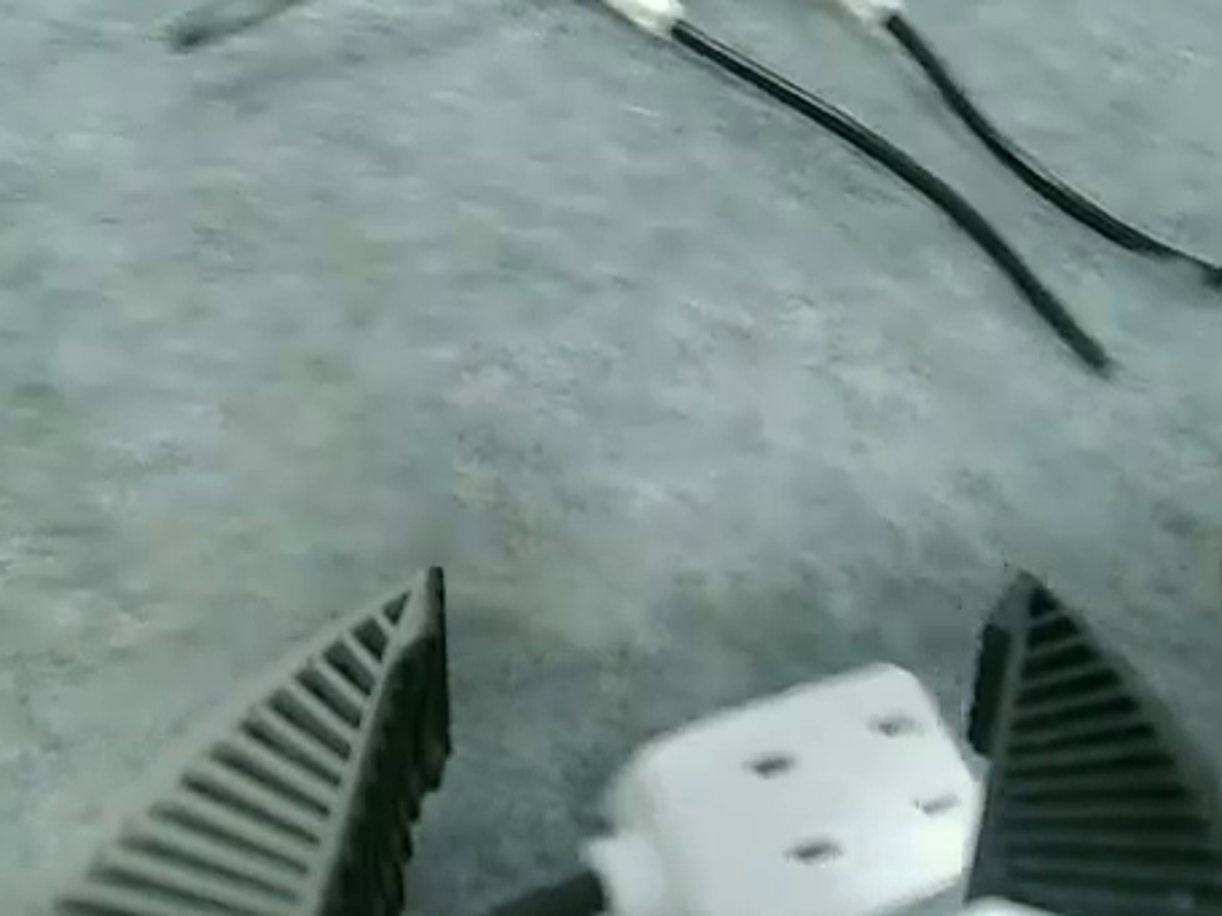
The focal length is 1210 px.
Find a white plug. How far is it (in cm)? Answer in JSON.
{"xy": [780, 823], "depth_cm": 16.4}
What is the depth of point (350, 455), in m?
0.20
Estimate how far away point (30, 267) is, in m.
0.21
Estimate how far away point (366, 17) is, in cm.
27.9
